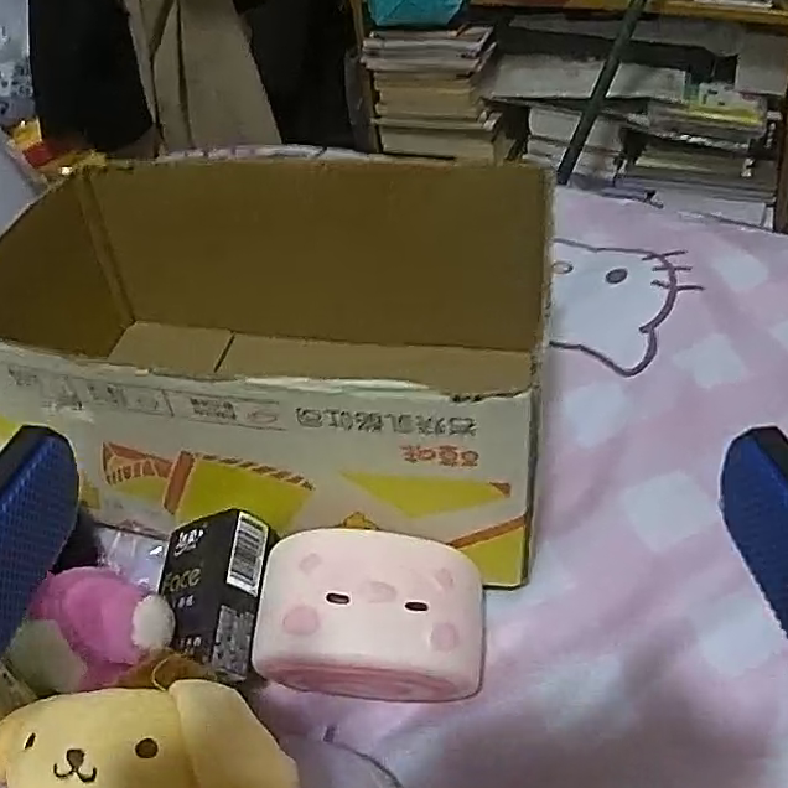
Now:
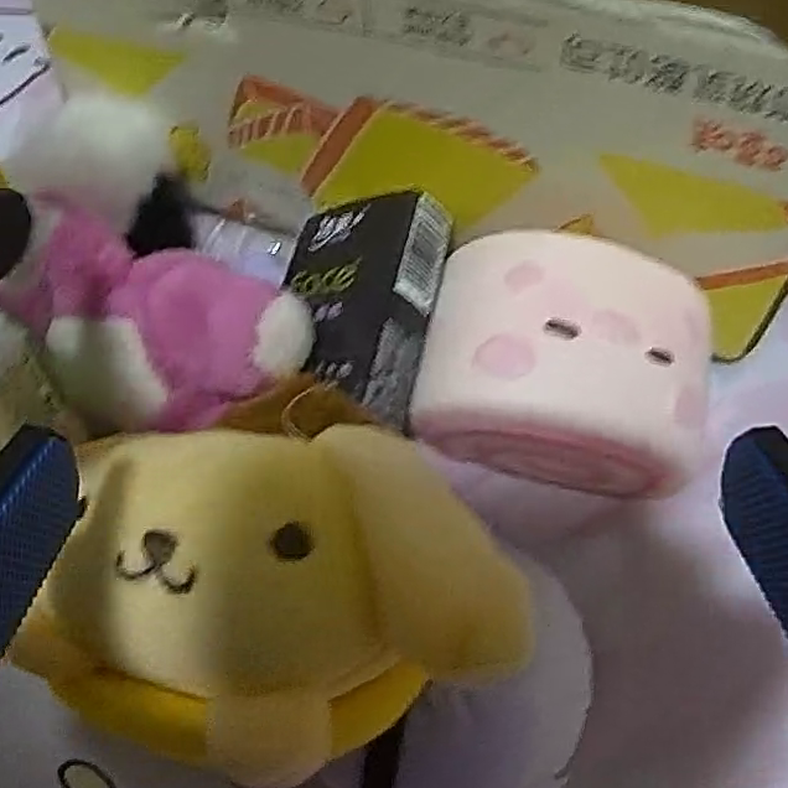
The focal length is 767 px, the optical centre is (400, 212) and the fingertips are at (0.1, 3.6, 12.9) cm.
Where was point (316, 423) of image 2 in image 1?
[169, 678]
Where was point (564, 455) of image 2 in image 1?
[361, 681]
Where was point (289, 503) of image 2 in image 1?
[145, 726]
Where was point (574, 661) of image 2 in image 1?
out of view
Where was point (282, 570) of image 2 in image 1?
[142, 764]
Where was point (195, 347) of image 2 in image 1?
[97, 636]
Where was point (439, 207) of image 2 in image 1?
[254, 519]
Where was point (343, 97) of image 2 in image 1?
[172, 452]
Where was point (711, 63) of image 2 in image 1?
[395, 411]
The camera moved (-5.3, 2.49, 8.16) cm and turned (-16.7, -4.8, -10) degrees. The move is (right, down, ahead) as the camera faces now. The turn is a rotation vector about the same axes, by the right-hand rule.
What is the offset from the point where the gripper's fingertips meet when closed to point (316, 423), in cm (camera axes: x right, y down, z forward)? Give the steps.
In image 1: (169, 678)
Lens distortion: too large to triangulate
Depth by eye: about 15.0 cm
Right of the camera = (x - centre x) * depth / focal length = (316 - 400) * 15.0 / 767 = -1.6 cm
Down from the camera = (y - centre y) * depth / focal length = (423 - 212) * 15.0 / 767 = 4.1 cm
Offset = (right, down, depth) - fingertips = (-1.6, 4.1, 15.0) - (0.1, 3.6, 12.9) = (-1.7, 0.5, 2.1) cm
Between the fingers? no
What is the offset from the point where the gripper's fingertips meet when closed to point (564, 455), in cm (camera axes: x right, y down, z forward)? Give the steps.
In image 1: (361, 681)
Lens distortion: too large to triangulate
Depth by eye: about 17.5 cm
Right of the camera: about 4.0 cm
Down from the camera: about 5.8 cm
Offset = (right, down, depth) - fingertips = (4.0, 5.8, 17.5) - (0.1, 3.6, 12.9) = (3.9, 2.2, 4.6) cm
Between the fingers? no
